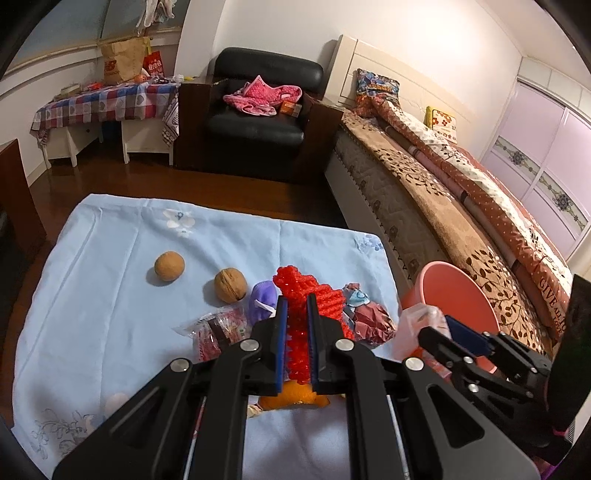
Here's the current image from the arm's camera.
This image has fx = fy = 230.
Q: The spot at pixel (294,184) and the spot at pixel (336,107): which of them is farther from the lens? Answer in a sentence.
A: The spot at pixel (294,184) is further away.
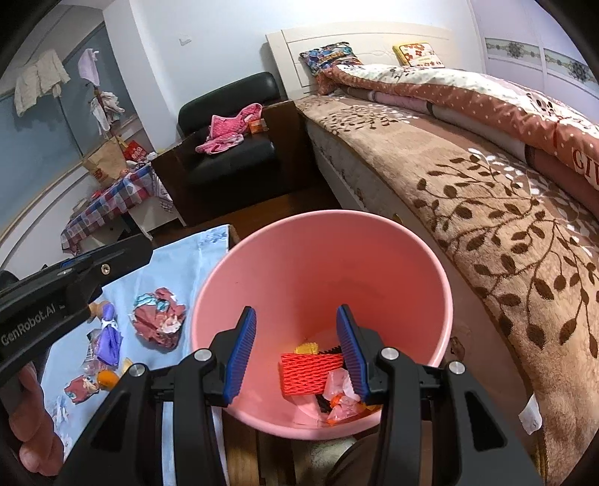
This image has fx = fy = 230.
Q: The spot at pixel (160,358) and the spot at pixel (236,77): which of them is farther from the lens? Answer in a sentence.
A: The spot at pixel (236,77) is further away.
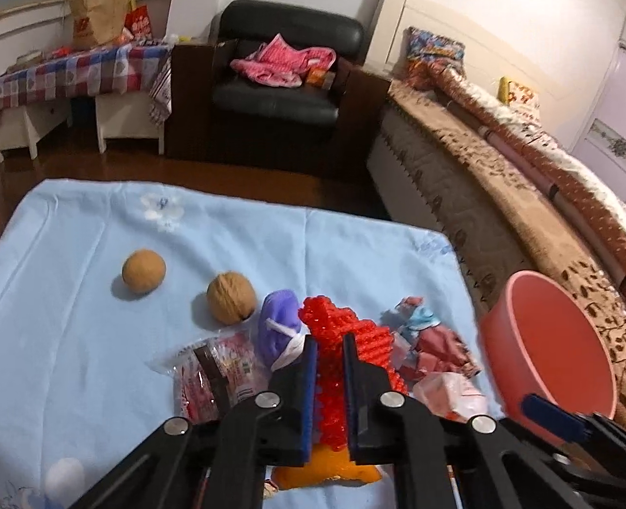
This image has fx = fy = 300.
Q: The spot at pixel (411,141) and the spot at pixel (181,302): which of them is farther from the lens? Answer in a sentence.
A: The spot at pixel (411,141) is further away.
